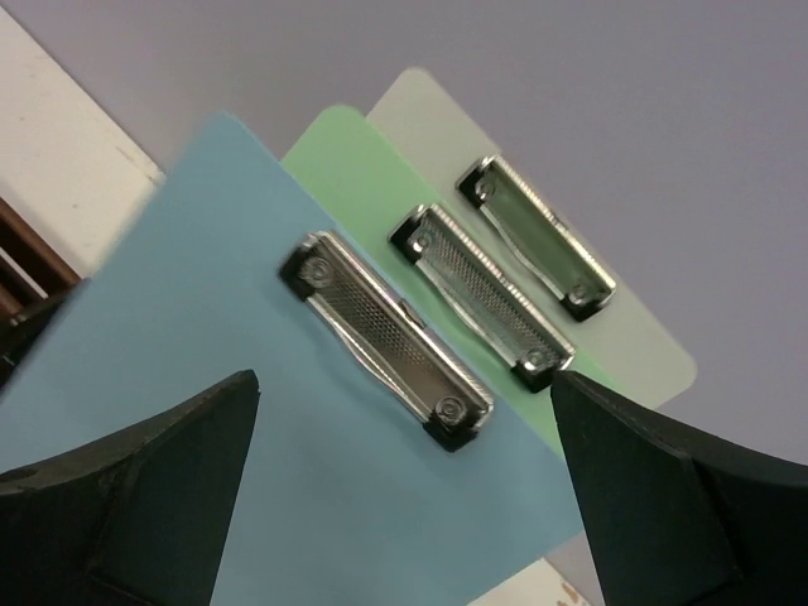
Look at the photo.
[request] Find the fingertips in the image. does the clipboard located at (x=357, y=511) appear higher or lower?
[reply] lower
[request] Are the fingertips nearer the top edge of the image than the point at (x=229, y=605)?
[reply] yes
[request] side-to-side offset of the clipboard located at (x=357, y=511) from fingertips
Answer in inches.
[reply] 0.8 to the left
